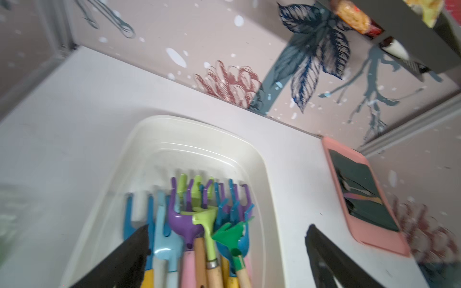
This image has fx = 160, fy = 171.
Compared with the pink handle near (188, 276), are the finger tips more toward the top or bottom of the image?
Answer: Top.
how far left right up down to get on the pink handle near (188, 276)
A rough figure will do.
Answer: Left: 0.06 meters and down: 0.19 meters.
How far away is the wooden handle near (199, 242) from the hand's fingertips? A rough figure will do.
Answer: ~0.22 meters.
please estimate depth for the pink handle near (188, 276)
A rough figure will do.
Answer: ~0.24 meters.
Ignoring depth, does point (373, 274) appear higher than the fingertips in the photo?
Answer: No.
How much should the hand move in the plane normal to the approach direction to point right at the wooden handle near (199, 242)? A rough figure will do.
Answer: Left: 0.05 meters and down: 0.18 meters.
